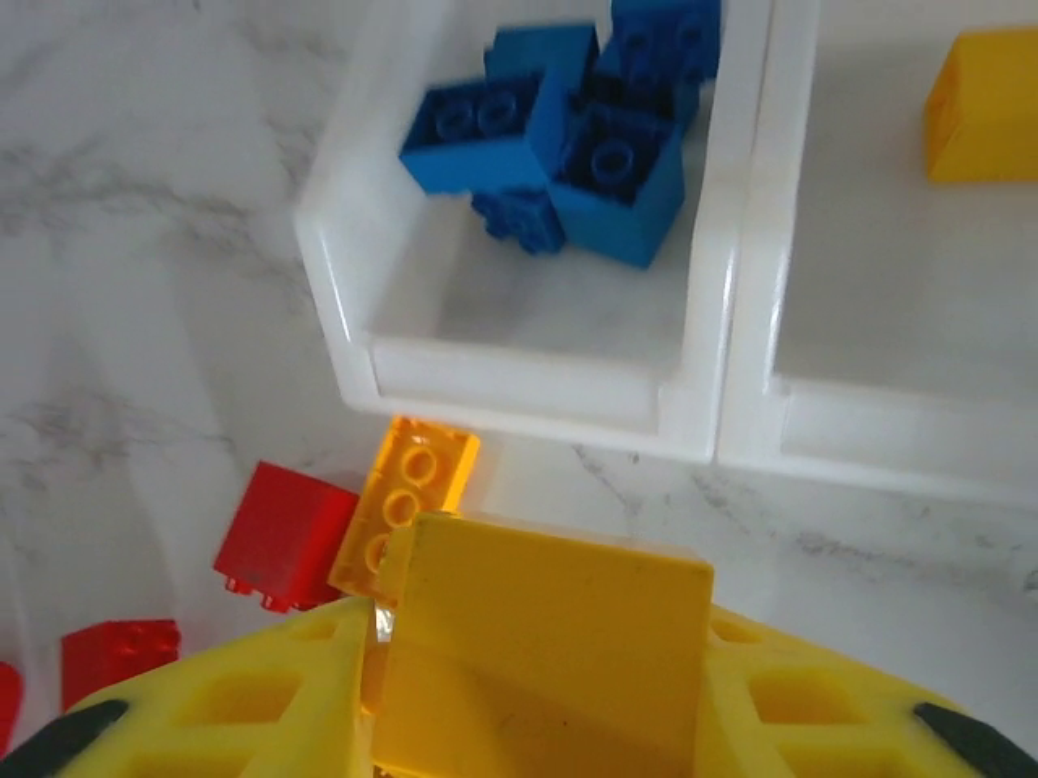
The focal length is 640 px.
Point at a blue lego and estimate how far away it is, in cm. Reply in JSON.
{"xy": [618, 187], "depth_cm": 19.7}
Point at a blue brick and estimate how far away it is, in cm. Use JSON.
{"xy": [488, 133], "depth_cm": 19.5}
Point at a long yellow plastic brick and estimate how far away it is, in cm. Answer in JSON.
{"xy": [427, 461], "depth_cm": 22.1}
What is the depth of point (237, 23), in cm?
34.2
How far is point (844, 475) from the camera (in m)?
0.164
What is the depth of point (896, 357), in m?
0.197
